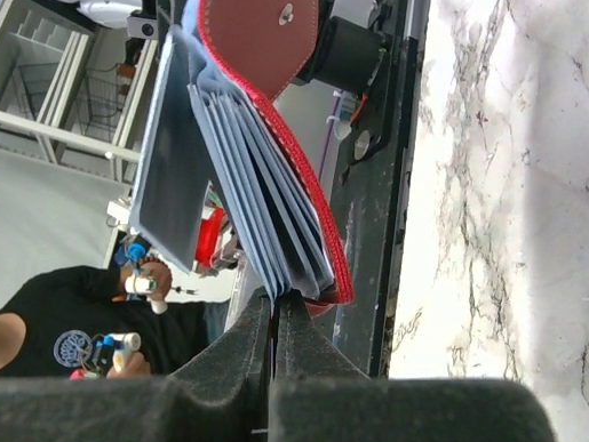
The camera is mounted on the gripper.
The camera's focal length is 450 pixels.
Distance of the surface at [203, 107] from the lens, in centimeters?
Roughly 12.8 cm from the viewpoint.
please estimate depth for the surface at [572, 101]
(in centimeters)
21.8 cm.
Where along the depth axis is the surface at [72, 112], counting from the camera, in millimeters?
Estimated at 2238 mm.
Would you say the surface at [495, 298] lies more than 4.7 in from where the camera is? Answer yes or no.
yes
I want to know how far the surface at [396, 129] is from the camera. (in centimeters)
It's 40.1 cm away.
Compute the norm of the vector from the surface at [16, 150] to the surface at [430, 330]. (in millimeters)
~2530 mm
